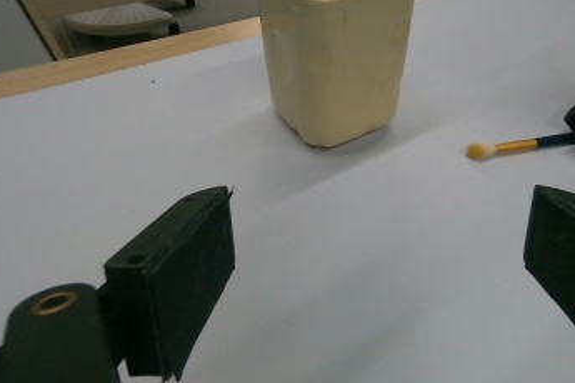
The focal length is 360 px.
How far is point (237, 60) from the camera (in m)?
0.36
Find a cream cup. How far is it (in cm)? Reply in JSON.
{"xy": [337, 57], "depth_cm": 21.2}
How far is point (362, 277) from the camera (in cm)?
19.9
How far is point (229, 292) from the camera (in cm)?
19.1
